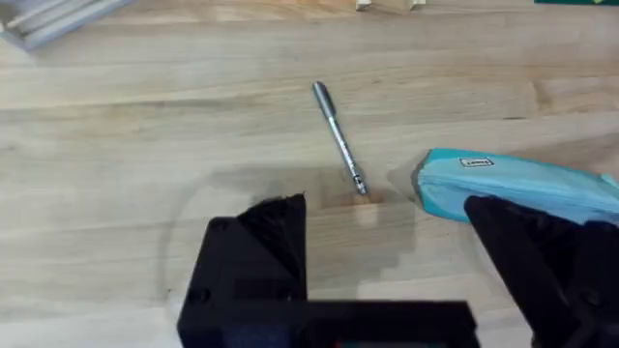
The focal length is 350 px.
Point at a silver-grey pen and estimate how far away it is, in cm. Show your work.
Position in the image: (319, 87)
Endpoints: (316, 81), (364, 194)
Apparent size = √((364 - 316)² + (194 - 81)²) = 123 px
Physical size ≈ 14.3 cm
Distance from the camera = focal length · physical size / apparent size = 350 · 14.3 / 123 = 40.7 cm
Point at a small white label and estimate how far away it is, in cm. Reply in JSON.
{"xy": [469, 162], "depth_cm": 36.7}
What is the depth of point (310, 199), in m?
0.41
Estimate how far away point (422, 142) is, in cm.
42.4
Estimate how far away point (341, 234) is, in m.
0.41
